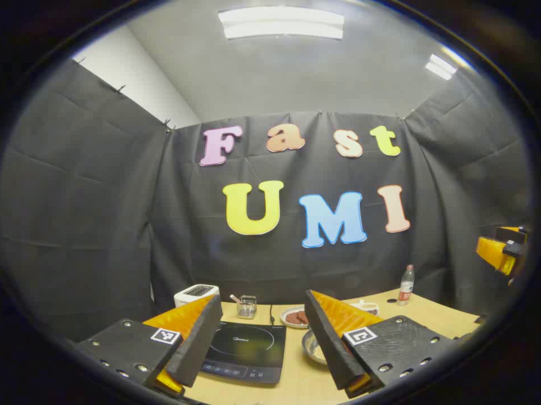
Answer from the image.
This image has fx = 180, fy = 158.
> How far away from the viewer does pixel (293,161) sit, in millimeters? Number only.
1078
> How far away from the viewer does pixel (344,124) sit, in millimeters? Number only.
1156
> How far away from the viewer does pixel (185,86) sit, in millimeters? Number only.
1821
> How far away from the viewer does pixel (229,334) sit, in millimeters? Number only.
455
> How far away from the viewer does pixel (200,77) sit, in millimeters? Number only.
1707
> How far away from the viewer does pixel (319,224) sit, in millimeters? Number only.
957
